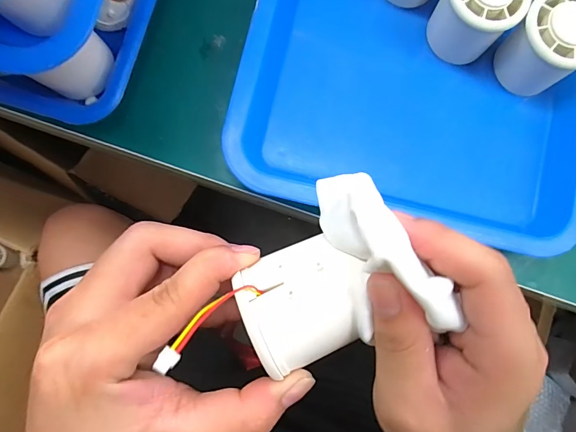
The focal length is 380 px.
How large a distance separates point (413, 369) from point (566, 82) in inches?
10.05

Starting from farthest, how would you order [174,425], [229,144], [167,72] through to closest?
[167,72]
[229,144]
[174,425]

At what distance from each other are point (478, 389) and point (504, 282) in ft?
0.14

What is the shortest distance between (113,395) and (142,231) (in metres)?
0.06

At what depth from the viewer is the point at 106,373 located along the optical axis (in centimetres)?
14.5

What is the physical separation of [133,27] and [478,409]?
30.6 centimetres

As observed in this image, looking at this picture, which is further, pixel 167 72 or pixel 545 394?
pixel 545 394

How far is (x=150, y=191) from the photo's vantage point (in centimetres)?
69.1

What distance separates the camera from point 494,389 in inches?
5.15

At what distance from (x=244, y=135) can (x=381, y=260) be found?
166 mm

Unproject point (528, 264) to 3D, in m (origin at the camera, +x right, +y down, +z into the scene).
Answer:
(0.189, 0.038, 0.275)

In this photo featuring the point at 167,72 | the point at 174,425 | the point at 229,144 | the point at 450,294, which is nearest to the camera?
the point at 450,294

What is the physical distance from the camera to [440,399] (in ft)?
0.47

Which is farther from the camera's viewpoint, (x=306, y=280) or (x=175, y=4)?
(x=175, y=4)

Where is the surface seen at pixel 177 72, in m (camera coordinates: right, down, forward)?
(-0.084, -0.112, 0.304)

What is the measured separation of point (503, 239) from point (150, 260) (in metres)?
0.23

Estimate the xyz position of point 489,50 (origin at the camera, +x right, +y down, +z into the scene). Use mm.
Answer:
(163, -133, 287)

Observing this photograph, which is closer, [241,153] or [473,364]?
[473,364]

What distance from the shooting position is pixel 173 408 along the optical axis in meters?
0.16

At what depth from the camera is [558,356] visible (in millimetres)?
848

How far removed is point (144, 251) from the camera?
0.17m

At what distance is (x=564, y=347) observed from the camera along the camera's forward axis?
83.2cm

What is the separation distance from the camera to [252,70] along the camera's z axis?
0.868 ft
